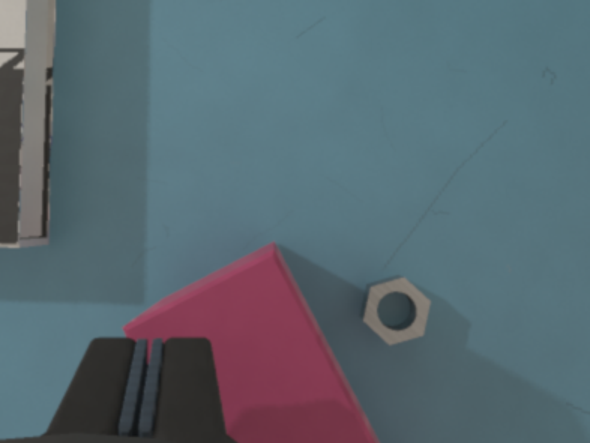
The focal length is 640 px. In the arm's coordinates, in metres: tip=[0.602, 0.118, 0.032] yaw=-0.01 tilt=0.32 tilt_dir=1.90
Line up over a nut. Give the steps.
Nut: at (413, 319)
Where the gripper would land: (164, 371)
Error right in the picture ≈ 0.060 m
Error up in the picture ≈ 0.005 m
Picture right, in the arm's axes = (cos(yaw), sin(yaw)) = (cos(-0.01), sin(-0.01)) = (1.000, -0.010)
Picture up, in the arm's axes = (-sin(yaw), cos(yaw)) = (0.010, 1.000)
Move = error right × picture right + error up × picture up = 0.060 × (1.000, -0.010) + 0.005 × (0.010, 1.000) = (0.060, 0.004) m
New position = tip + move = (0.602, 0.118) + (0.060, 0.004) = (0.662, 0.122) m
Distance to move = √(0.060² + 0.004²) = 0.060 m
Lined up before moving (within 0.02 m)? 0.060 ≥ 0.02, so no
